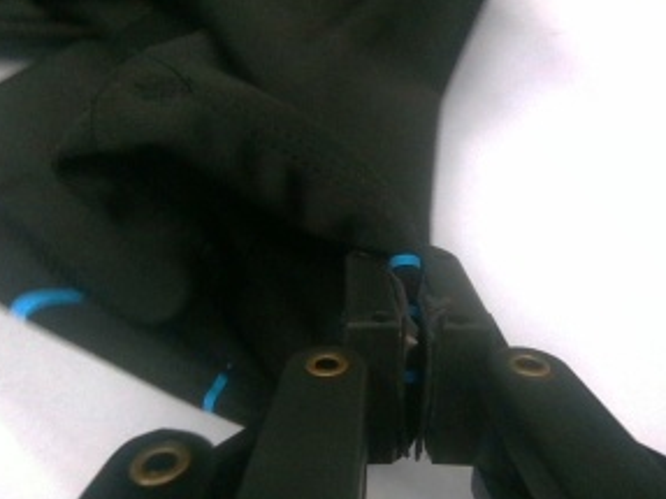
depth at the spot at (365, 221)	11.1cm
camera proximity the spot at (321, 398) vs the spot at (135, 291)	the spot at (321, 398)
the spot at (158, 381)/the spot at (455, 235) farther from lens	the spot at (455, 235)
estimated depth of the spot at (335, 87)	17.3cm
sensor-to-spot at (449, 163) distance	18.5cm
